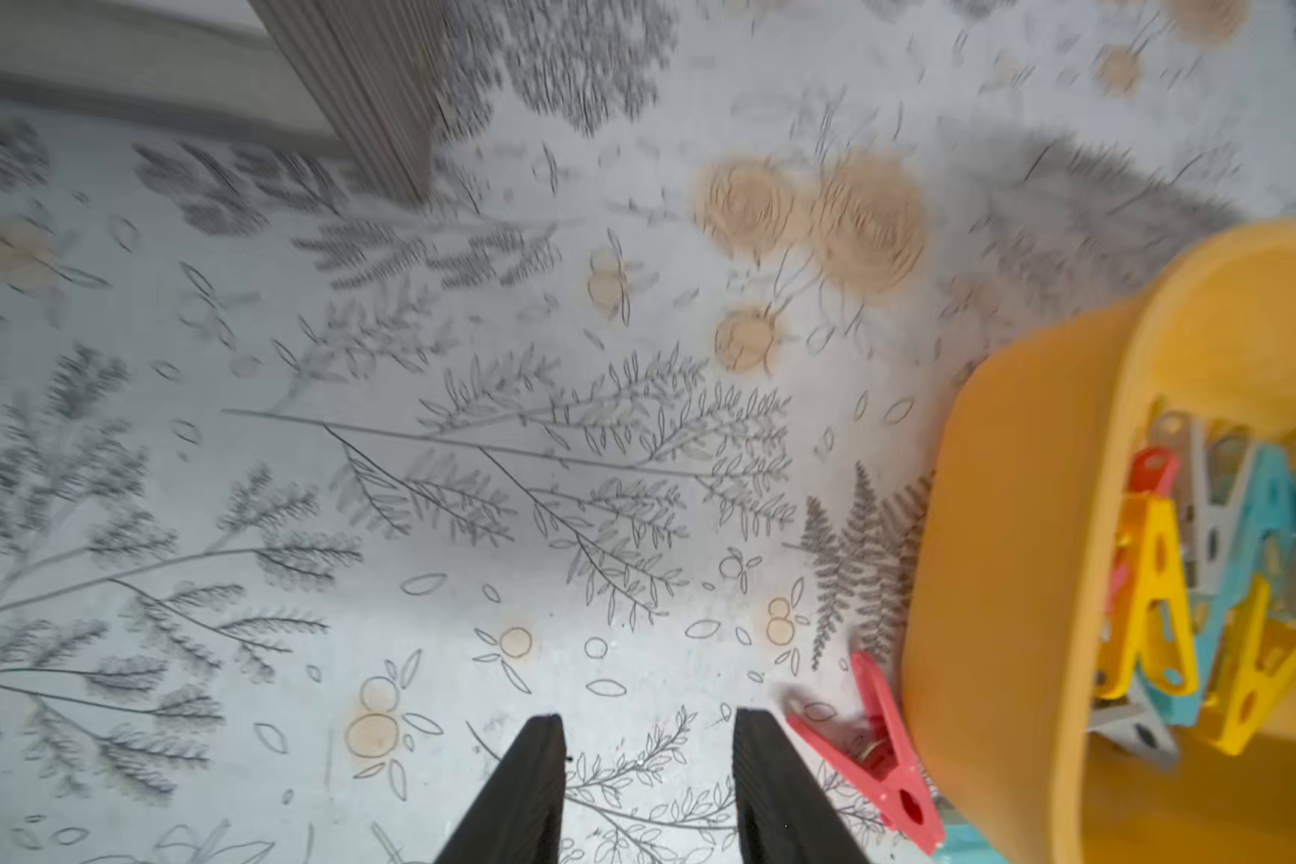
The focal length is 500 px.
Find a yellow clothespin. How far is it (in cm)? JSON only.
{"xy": [1149, 623], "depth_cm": 15.2}
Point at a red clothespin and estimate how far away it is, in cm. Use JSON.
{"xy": [885, 773], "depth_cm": 14.5}
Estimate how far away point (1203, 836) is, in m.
0.164
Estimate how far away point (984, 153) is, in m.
0.169
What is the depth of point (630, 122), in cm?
15.1
